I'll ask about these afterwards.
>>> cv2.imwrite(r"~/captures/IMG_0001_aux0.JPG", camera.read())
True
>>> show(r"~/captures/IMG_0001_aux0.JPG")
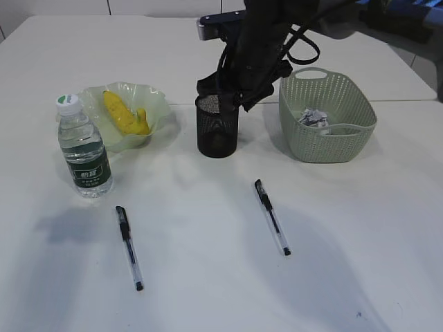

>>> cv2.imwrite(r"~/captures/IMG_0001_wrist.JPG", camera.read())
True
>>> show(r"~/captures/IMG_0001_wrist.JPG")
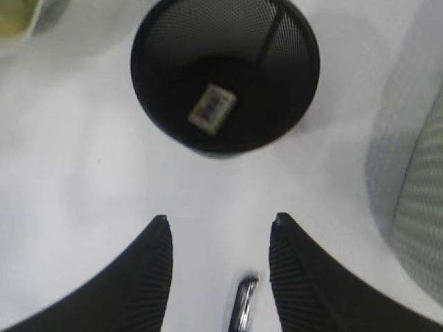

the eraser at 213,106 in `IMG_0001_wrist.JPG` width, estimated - 0.9 inches
